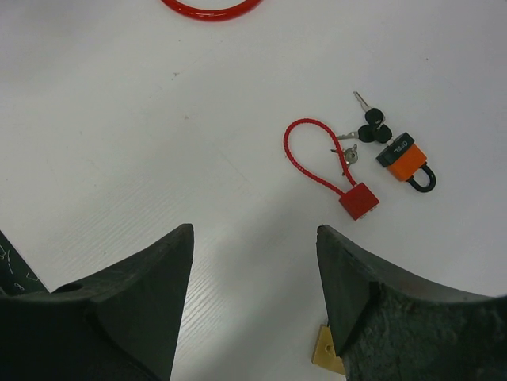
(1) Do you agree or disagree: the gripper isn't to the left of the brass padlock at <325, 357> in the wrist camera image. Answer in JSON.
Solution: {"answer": "disagree"}
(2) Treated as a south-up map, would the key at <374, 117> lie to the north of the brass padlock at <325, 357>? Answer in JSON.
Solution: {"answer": "no"}
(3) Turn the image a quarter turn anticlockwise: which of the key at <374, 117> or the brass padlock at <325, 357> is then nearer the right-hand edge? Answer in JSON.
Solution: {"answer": "the brass padlock"}
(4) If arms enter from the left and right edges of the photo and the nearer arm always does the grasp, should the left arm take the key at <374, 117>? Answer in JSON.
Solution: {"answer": "no"}
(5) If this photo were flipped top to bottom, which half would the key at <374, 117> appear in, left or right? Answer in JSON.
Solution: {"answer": "right"}
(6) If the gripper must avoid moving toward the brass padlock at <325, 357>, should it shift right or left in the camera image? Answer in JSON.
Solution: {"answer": "left"}
